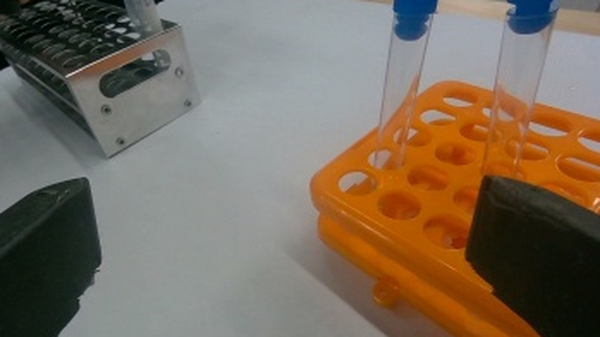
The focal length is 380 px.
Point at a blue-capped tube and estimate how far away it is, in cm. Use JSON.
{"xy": [530, 16], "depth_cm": 12.3}
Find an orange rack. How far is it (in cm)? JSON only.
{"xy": [396, 214], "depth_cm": 16.8}
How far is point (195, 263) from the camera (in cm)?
22.0
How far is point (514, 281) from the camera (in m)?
0.074
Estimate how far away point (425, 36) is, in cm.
14.6
